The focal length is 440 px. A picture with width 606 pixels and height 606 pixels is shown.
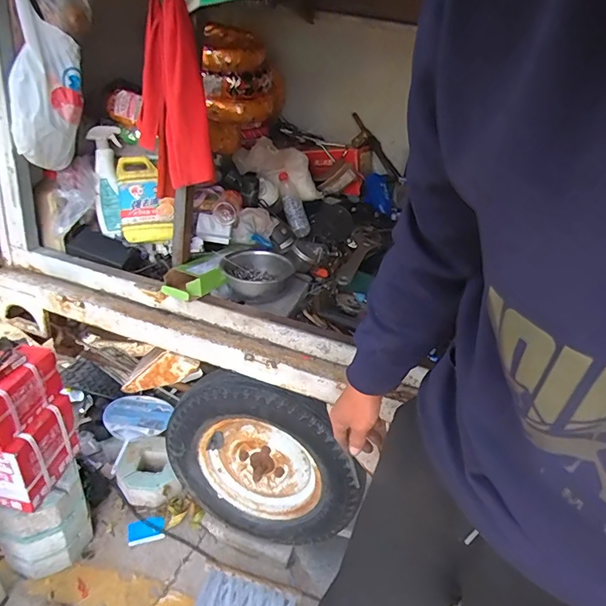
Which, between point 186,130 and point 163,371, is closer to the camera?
point 186,130

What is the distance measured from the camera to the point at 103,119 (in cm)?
110.9

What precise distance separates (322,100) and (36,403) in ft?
4.647

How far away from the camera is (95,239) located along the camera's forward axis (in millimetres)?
1094

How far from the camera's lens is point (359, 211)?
1505 mm

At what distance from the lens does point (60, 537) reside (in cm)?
108.7

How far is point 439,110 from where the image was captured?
9.60 inches

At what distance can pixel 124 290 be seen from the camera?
1036 millimetres

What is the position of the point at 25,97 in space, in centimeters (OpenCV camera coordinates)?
(-60.4, -44.6, 93.0)

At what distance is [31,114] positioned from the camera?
918 millimetres

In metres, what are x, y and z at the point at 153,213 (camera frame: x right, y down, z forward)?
(-0.375, -0.224, 1.080)

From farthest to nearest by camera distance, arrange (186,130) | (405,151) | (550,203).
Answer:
(405,151) > (186,130) > (550,203)

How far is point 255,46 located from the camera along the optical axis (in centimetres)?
136.6

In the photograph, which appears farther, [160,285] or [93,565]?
[93,565]

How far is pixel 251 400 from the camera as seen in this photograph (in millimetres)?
1010

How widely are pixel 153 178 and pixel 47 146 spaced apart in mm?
235

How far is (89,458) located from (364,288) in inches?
39.28

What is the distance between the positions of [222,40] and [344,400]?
136.4 cm

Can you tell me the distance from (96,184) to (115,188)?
0.227ft

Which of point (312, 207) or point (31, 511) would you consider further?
point (312, 207)

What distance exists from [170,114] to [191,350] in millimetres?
506

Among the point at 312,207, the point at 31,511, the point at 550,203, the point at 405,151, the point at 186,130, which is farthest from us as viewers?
the point at 405,151

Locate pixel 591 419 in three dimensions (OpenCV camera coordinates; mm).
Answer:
(137, 55, 210)
